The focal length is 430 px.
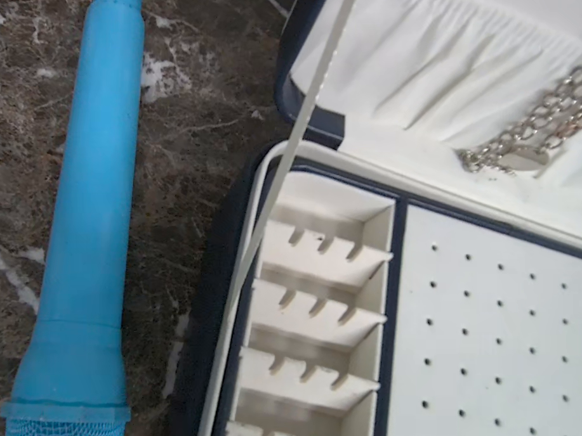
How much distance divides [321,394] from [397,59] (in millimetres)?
118

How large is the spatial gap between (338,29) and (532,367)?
140 millimetres

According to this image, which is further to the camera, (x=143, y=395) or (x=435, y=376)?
(x=143, y=395)

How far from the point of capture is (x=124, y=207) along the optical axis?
0.180 meters

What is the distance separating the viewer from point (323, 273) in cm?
17.4

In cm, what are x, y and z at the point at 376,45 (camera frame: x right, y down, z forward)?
(2.8, -5.7, 16.8)

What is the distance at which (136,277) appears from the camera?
20.1cm

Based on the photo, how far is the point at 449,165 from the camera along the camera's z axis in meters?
0.202

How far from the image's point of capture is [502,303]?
186 millimetres

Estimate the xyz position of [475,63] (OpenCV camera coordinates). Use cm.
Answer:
(6.2, -5.0, 17.4)

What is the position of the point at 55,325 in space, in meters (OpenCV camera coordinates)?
(-0.090, 0.038, 0.146)

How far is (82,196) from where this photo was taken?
16.9 cm

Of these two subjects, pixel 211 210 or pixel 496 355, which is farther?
pixel 211 210

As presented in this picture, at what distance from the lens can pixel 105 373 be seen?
147mm

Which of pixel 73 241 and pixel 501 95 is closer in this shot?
pixel 73 241

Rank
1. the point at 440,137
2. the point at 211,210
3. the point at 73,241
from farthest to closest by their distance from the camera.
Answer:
the point at 211,210
the point at 440,137
the point at 73,241

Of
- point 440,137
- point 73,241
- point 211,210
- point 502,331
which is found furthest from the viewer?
point 211,210

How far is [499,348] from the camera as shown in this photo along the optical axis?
0.179 meters

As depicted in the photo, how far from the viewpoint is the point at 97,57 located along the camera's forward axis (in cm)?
19.4

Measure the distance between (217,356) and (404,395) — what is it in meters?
0.069

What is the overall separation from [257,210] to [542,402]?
127 mm

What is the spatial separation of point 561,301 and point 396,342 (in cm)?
7.7

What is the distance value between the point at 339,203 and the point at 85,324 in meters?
0.110
